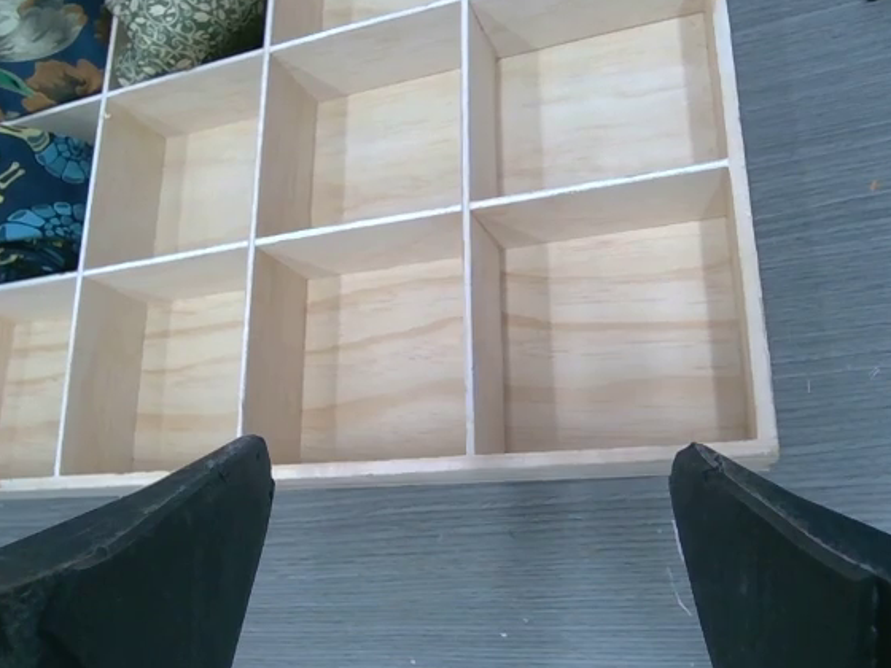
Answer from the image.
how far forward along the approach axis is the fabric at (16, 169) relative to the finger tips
around 24.2 centimeters
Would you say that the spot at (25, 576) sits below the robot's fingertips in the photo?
yes
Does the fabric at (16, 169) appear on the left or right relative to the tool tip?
left
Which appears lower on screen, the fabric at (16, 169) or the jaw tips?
the jaw tips
